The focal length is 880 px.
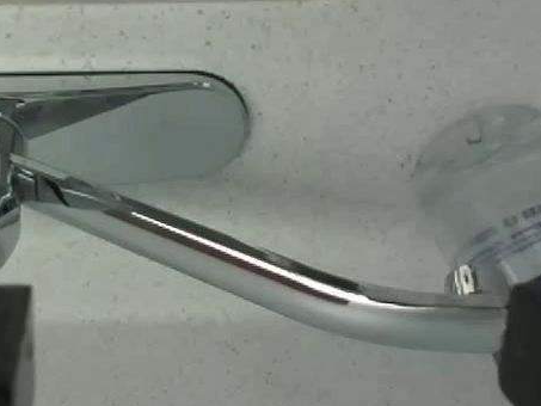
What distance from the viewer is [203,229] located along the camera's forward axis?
1.155 ft

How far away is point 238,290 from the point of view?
0.344 meters

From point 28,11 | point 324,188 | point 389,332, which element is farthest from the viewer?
point 324,188

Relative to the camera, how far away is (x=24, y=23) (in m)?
0.382

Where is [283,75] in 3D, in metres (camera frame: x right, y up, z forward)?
(0.005, 0.061, 0.426)

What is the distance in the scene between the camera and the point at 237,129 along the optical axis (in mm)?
433

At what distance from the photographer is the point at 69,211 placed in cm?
36.9

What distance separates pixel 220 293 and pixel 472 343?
0.674 ft

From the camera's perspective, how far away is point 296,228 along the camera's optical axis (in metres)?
0.494

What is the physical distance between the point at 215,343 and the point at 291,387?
0.167 ft

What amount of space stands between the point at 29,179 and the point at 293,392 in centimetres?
20.2

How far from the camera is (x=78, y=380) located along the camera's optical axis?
47.6 cm

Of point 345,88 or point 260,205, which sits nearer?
point 345,88

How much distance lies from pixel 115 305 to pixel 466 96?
222 millimetres

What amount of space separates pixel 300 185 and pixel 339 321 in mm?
150

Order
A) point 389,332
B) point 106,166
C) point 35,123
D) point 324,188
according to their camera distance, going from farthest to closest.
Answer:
1. point 324,188
2. point 106,166
3. point 35,123
4. point 389,332

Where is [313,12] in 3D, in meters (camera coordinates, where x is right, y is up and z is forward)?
(0.018, 0.086, 0.407)

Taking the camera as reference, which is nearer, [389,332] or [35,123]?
[389,332]

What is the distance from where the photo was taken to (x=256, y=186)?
0.468 m

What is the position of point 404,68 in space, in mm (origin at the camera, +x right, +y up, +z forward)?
(61, 64, 435)

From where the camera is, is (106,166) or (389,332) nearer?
(389,332)

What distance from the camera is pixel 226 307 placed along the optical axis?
0.523 meters

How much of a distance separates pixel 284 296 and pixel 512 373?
172 mm
